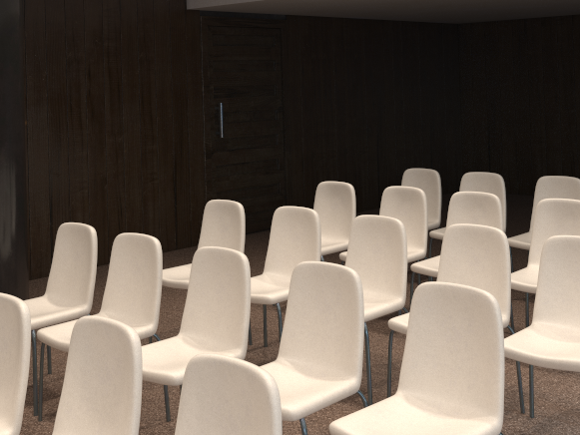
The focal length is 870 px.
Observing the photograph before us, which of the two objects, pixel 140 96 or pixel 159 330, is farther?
pixel 140 96

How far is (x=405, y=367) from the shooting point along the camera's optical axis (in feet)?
11.6

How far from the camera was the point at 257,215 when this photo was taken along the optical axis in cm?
995

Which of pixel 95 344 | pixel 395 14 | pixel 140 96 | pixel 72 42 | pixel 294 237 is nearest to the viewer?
pixel 95 344

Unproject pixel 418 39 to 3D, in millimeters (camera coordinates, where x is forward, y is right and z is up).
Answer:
(12122, 1799, 2466)

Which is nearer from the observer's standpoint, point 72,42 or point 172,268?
point 172,268

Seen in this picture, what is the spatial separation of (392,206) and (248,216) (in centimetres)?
353

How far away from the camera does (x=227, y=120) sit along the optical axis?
947cm

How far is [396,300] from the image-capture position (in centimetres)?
495

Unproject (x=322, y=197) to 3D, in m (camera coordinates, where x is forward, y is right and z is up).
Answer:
(6.92, 0.25, 0.16)

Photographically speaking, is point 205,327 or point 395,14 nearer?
point 205,327

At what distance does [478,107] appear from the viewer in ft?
42.3

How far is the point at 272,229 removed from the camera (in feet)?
18.5

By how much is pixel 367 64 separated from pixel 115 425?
349 inches

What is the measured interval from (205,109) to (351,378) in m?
5.81

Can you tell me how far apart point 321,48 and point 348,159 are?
146 cm

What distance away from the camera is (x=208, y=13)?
9.08m

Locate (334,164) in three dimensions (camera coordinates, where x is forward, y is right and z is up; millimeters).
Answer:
(10888, 551, 660)

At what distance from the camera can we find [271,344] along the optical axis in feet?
19.1

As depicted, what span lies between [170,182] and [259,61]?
188cm

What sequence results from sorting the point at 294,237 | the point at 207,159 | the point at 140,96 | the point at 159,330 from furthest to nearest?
the point at 207,159
the point at 140,96
the point at 159,330
the point at 294,237

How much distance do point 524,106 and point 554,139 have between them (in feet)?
2.00

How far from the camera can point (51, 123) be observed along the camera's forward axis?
770 centimetres
